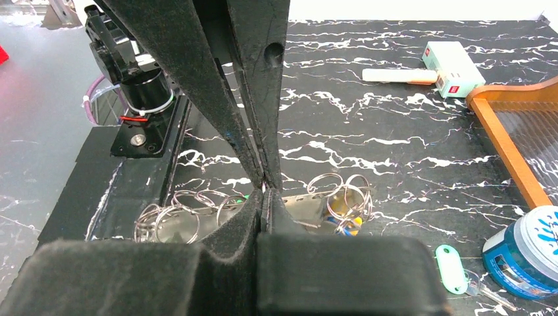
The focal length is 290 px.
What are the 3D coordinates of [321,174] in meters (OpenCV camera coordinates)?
(0.053, 0.017, 0.359)

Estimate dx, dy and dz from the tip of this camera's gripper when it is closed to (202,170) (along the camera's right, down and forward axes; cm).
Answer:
(-8.9, -0.6, 21.3)

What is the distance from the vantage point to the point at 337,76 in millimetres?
483

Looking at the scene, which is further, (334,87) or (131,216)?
(334,87)

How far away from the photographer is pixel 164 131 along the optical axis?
39.6cm

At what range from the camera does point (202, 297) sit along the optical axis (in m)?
0.04

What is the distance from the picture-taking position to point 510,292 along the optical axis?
27.3 cm

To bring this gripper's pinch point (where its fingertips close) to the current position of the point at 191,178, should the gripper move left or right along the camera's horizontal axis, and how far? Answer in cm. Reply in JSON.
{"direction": "left", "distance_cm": 10.1}

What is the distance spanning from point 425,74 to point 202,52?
0.46 meters

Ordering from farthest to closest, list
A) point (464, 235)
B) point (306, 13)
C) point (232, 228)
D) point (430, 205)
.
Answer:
1. point (306, 13)
2. point (430, 205)
3. point (464, 235)
4. point (232, 228)

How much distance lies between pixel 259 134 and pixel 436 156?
33.3 centimetres

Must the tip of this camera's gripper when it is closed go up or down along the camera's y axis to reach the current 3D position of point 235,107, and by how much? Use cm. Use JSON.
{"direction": "up", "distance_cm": 4.0}

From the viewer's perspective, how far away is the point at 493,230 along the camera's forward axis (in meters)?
0.31

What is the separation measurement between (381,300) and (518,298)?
347 mm

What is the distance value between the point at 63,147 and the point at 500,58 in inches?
28.92

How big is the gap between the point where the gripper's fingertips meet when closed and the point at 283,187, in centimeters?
19.9

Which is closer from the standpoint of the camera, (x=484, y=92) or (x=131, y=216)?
(x=131, y=216)

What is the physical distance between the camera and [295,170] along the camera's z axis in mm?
363

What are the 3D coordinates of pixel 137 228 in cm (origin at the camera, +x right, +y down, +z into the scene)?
(-15.4, 7.3, 30.7)

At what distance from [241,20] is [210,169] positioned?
28.8cm

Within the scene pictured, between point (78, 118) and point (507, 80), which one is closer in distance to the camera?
point (78, 118)

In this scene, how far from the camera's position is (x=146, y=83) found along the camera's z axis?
0.37 meters

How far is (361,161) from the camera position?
0.37m

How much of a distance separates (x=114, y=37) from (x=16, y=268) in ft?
0.85

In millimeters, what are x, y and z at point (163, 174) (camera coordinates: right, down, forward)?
(-147, 17, 360)

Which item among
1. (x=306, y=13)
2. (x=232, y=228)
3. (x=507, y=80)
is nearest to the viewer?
(x=232, y=228)

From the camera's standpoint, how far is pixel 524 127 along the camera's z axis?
406 mm
